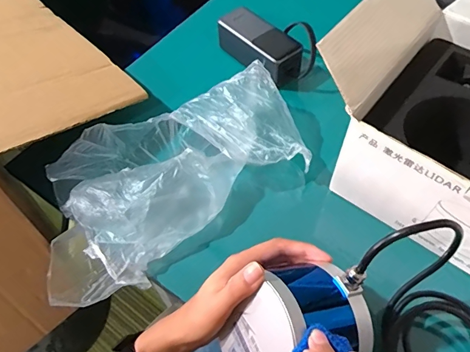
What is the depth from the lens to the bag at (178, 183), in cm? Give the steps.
Opposite edges: (50, 257), (312, 154)
Physical span parallel to the image plane ≈ 31.1 cm
Span in pixels = √((312 - 50)² + (257 - 154)²) = 282 px
Focal length ≈ 400 px
Depth = focal length × physical span / span in pixels = 400 × 31.1 / 282 = 44.1 cm
